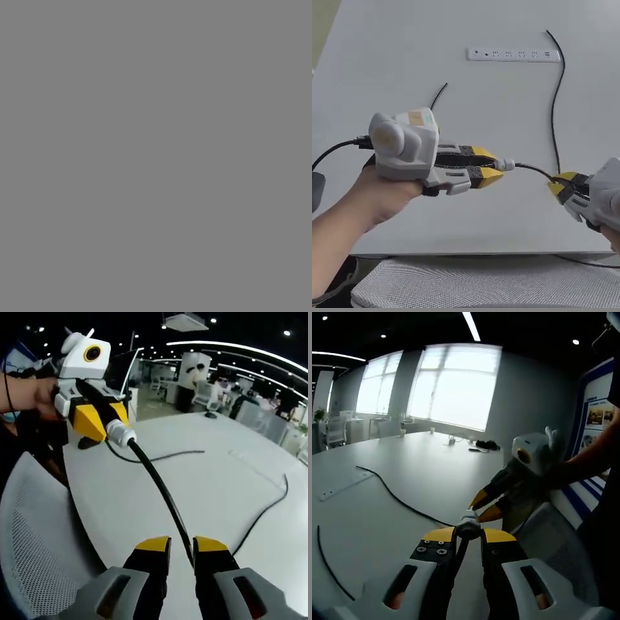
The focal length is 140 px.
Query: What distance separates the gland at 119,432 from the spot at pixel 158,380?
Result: 207.0in.
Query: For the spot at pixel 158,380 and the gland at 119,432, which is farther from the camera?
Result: The spot at pixel 158,380.
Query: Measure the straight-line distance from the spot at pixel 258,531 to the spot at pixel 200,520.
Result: 6.4in.
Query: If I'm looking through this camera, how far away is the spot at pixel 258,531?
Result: 9.1in.
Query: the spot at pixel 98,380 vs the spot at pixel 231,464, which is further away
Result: The spot at pixel 231,464.
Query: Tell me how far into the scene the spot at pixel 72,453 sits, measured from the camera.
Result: 17.8in.
